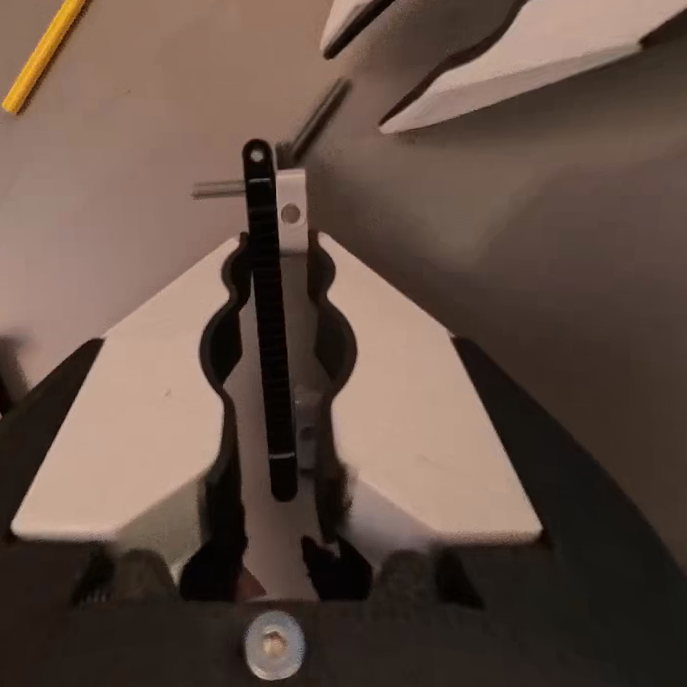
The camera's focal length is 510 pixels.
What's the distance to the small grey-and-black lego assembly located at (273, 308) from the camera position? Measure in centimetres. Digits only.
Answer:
13.9
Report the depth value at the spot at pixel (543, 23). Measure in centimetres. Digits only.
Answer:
11.5
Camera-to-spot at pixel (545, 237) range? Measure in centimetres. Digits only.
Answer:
17.3
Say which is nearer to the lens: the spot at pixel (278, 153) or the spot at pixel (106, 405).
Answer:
spot at pixel (106, 405)
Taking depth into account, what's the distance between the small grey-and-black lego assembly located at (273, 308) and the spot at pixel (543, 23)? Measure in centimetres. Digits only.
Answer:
9.3
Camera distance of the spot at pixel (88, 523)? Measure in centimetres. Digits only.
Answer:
6.3
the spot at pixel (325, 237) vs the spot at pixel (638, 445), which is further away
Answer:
spot at pixel (638, 445)
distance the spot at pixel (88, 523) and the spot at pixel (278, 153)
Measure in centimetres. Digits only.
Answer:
12.5
